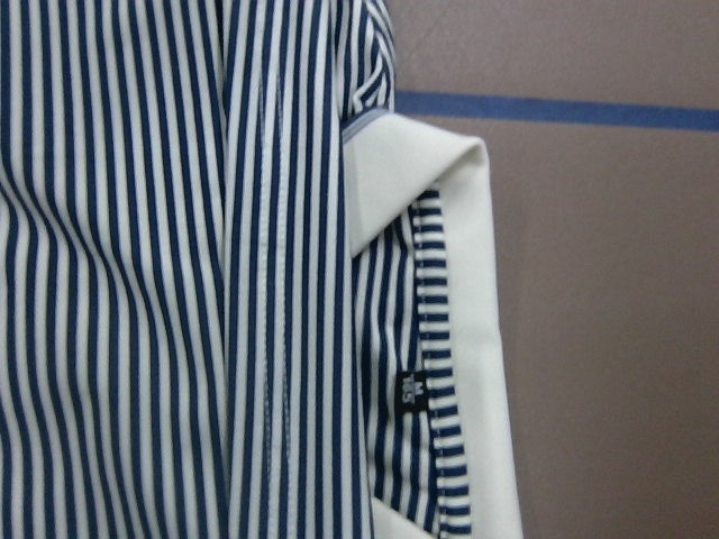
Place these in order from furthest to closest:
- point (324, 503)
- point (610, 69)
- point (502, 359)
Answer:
point (610, 69)
point (502, 359)
point (324, 503)

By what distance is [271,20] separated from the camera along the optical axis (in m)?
0.184

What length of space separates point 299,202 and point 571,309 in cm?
11.4

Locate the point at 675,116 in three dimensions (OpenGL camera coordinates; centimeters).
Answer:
(13.3, 6.4, -21.9)

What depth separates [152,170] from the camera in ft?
0.589

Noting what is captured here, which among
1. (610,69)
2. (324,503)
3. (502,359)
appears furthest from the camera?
(610,69)

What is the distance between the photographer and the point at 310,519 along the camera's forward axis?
166 millimetres

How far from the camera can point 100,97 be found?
181 millimetres

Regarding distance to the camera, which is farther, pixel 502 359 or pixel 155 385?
pixel 502 359

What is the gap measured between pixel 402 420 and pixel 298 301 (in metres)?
0.055

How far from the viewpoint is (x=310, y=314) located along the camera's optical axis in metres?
0.174

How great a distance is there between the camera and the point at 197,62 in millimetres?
185

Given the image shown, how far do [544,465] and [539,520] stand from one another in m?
0.020

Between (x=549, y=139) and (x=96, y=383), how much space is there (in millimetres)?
190

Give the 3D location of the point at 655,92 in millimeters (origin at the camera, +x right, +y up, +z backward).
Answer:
(124, 74, -219)

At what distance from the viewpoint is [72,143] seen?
0.177 m

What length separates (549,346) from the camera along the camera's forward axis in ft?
0.659

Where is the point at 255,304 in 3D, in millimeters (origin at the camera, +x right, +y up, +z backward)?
(-35, -12, -172)

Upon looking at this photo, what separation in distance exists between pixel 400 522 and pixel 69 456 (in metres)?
0.111

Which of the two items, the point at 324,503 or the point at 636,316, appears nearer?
the point at 324,503

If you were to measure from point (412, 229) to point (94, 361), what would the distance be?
0.115 meters

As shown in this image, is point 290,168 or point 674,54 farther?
point 674,54

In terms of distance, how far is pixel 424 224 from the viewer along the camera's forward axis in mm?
187
